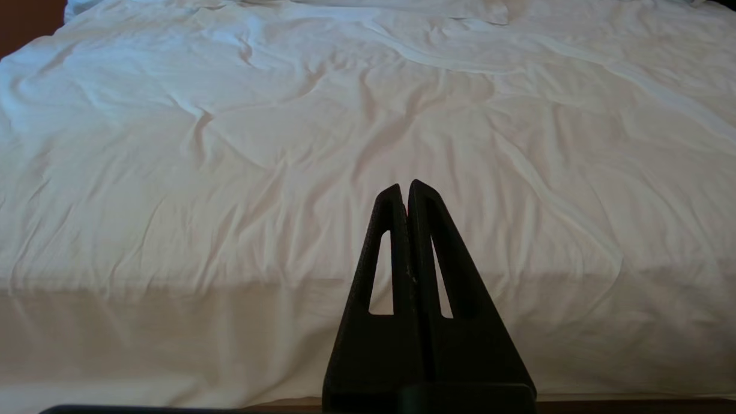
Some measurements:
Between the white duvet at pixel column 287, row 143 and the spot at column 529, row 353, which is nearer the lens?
the spot at column 529, row 353
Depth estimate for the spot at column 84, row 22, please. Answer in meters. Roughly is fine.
approximately 0.93 m
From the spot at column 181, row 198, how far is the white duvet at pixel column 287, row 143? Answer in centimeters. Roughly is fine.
approximately 15 cm
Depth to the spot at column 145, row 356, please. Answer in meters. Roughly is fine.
approximately 0.47 m
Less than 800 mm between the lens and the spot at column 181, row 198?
yep
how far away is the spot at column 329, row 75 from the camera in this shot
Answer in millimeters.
approximately 671 mm
